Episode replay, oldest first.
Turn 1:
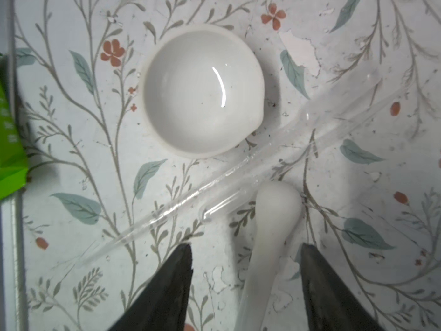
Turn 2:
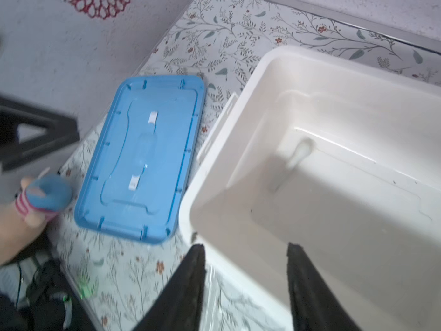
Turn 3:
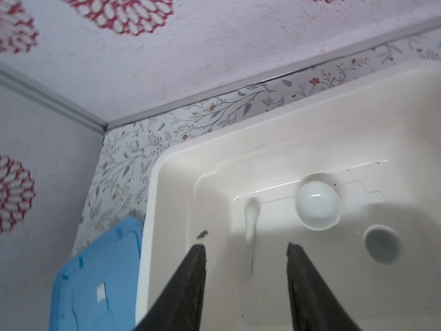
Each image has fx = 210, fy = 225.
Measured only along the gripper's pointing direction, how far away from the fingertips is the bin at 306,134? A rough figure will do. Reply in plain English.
Projected onto the approach axis, the distance from the fingertips to the bin at 306,134 comes to 17 cm.
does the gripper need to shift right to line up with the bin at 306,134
Yes
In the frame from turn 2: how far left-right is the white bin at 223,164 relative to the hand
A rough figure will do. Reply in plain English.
The horizontal offset in the image from the tool tip to the white bin at 223,164 is 2 cm left.
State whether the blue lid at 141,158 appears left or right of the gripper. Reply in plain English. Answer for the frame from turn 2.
Aligning the TCP with the blue lid at 141,158 requires a shift to the left.
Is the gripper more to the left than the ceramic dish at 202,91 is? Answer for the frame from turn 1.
No
